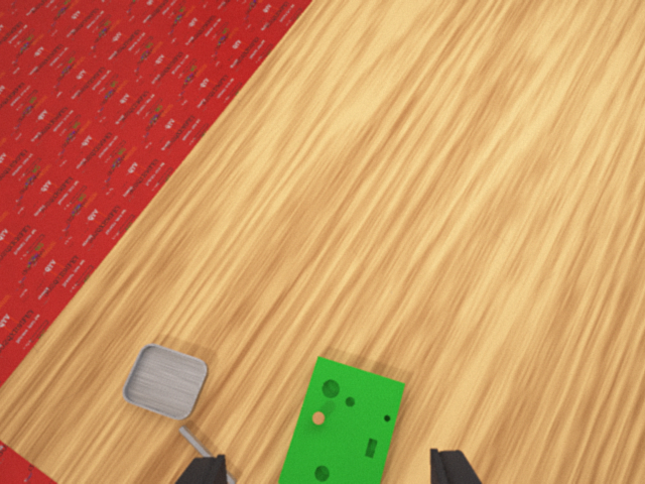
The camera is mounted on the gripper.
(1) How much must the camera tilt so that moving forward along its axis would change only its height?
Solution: 21°
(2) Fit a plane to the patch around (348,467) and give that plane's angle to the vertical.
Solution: 90°
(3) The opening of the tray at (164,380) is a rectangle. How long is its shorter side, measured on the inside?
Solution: 5.3cm
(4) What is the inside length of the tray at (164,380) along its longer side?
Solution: 6.5cm
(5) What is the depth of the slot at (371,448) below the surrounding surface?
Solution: 0.6cm
